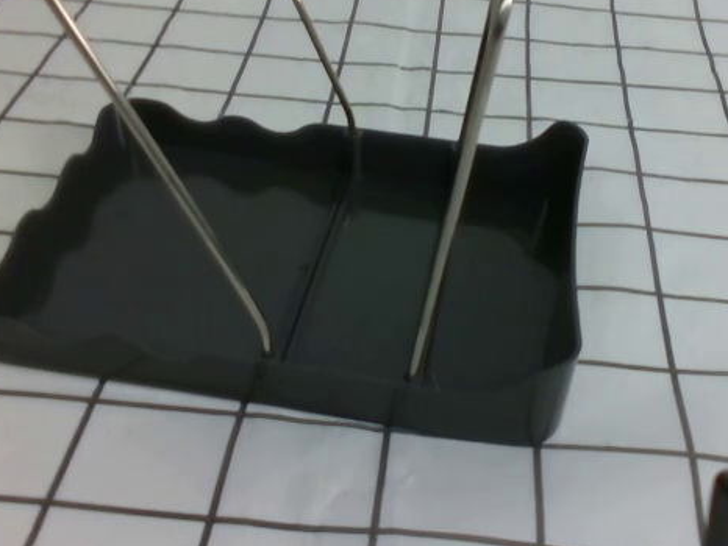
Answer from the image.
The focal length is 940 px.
how far away is the surface at (410, 11) from the camera in this shot Answer: 0.554 m
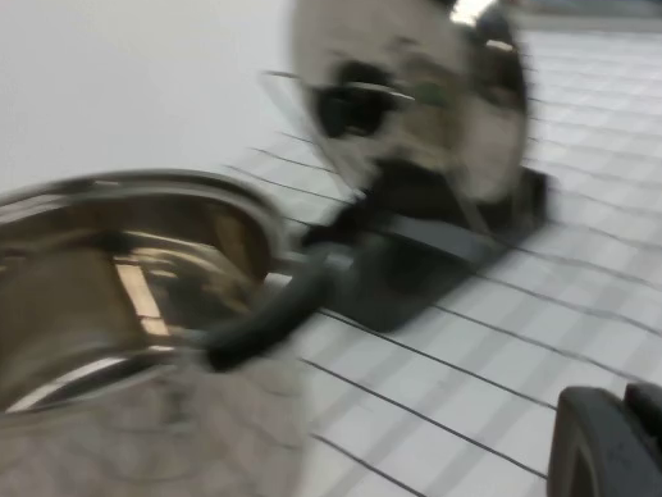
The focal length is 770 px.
how far away is the surface at (601, 302) from the camera in this shot Answer: 0.547 m
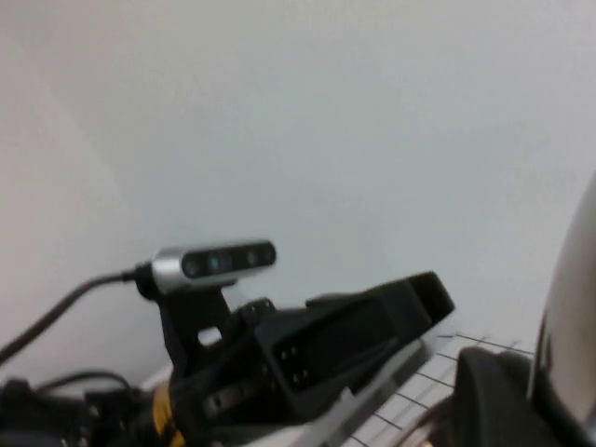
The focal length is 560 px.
how far away is the surface at (174, 37) from the camera in this shot Answer: 0.803 m
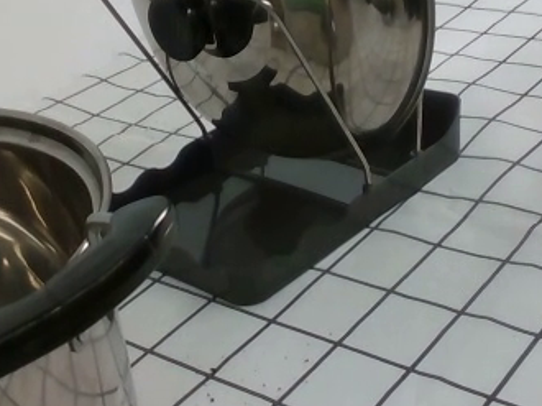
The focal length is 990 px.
how far away is the surface at (73, 58) from the camera in this shot Answer: 0.829 m
